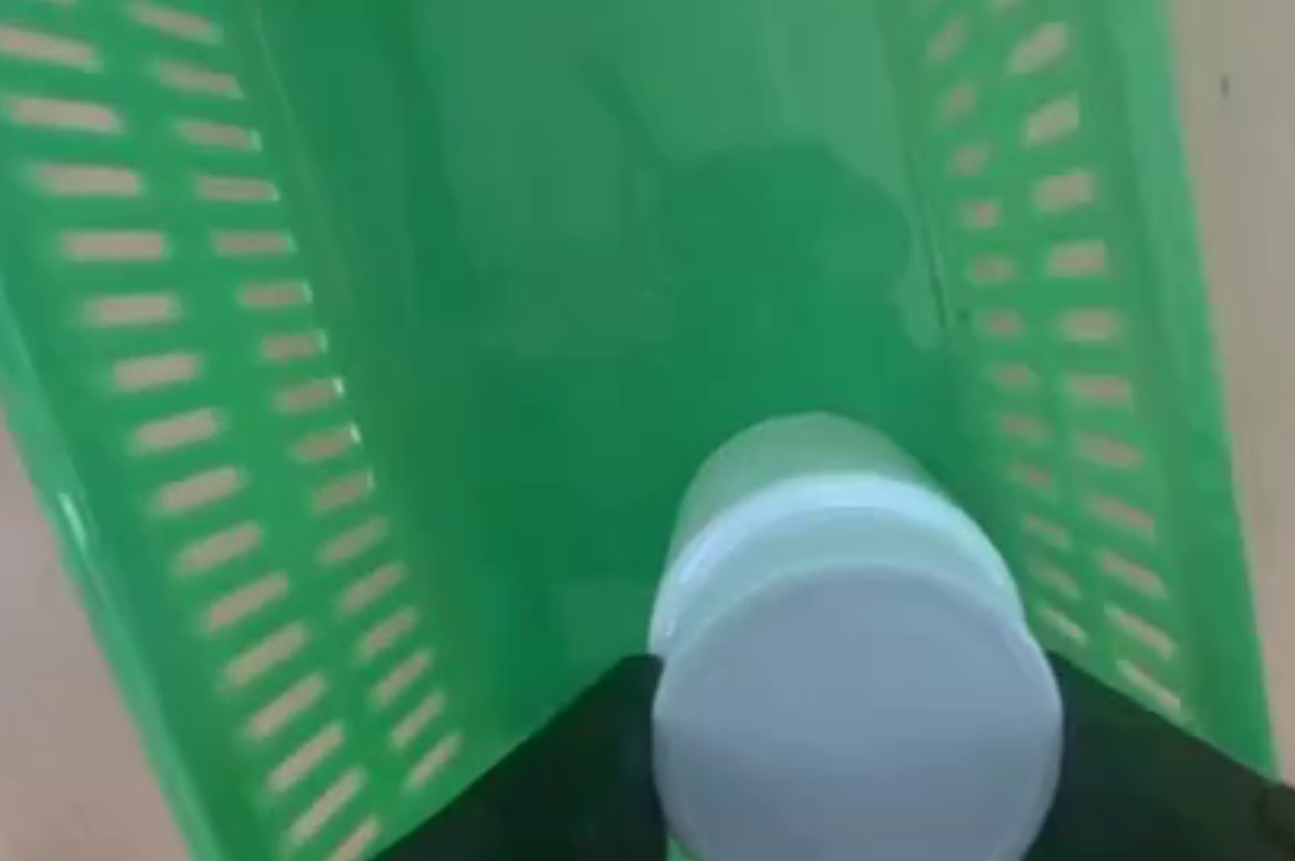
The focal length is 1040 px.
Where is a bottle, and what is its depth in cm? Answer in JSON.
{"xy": [846, 706], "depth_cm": 8.6}
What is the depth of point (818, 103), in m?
0.141
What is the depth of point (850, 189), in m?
0.144
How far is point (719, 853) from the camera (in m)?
0.089
